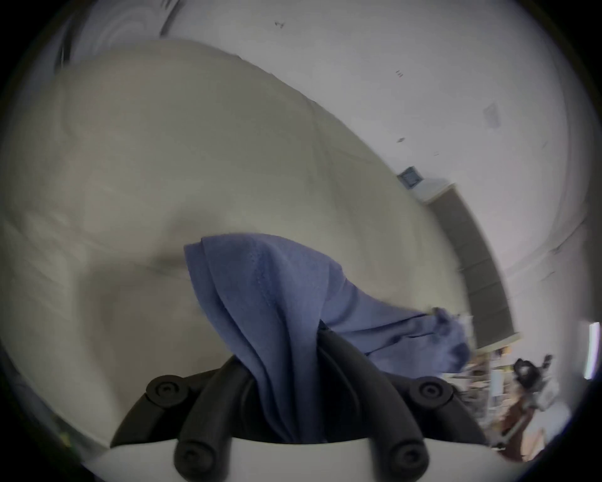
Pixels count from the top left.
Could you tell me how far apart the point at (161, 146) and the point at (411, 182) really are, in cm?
145.3 cm.

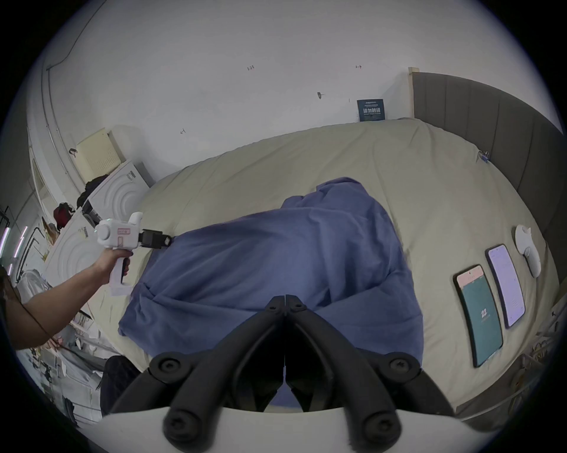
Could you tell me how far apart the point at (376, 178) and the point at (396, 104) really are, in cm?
87.9 cm.

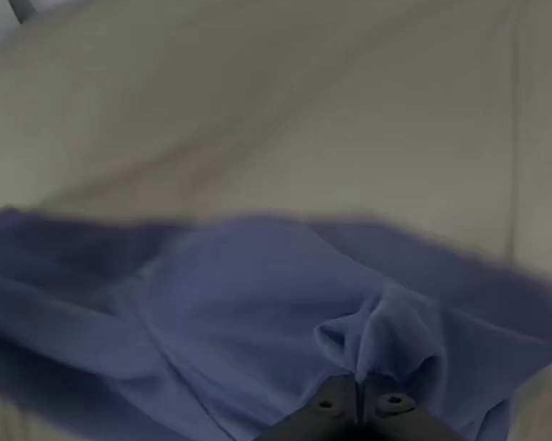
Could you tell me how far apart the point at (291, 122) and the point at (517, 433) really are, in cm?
30.7 cm.

